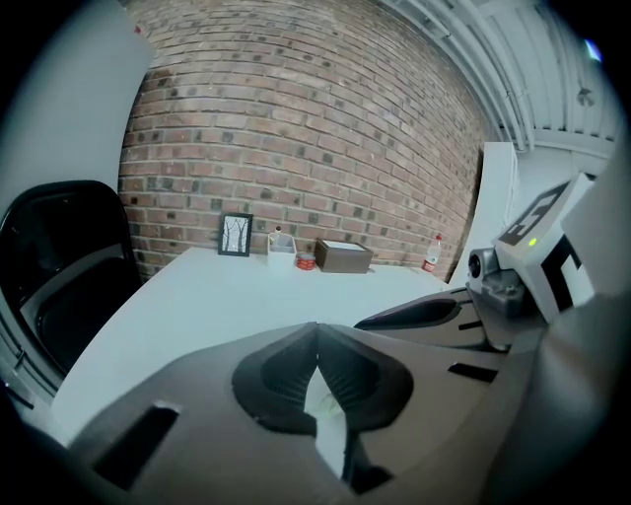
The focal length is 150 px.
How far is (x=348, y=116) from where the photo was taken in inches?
18.08

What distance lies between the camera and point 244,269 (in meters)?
0.42

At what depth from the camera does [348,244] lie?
0.63 m

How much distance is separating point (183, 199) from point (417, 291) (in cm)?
94.5

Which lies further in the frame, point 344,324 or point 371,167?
point 371,167

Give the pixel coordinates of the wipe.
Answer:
(329, 419)

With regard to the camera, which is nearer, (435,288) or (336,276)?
(336,276)

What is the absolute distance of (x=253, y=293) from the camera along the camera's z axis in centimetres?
33.5

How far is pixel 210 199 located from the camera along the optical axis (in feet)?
1.44

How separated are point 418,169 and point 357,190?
406mm

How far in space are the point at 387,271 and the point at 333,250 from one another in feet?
1.11

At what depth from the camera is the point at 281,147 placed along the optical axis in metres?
0.45

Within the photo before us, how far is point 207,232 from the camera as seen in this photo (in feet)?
1.55

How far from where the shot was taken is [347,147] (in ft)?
1.66

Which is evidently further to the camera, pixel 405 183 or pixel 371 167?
pixel 405 183

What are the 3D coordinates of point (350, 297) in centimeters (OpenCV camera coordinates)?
(10.0, 13.4, 40.9)

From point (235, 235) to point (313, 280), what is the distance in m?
0.31

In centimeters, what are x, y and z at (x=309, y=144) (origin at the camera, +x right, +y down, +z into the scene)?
(-2.3, -38.3, 46.8)
